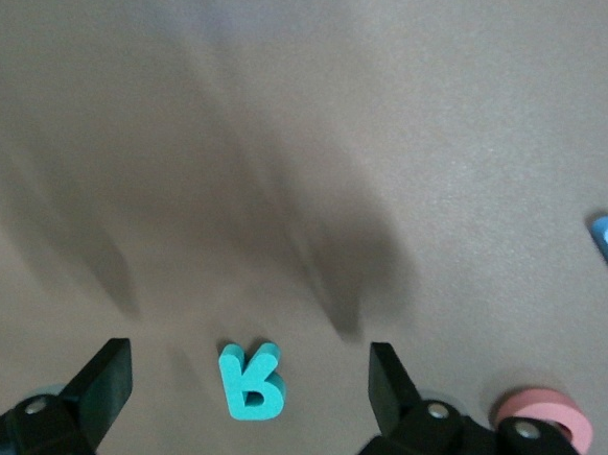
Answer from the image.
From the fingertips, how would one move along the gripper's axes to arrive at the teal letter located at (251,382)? 0.1 cm left / 1.2 cm down / 0.7 cm forward
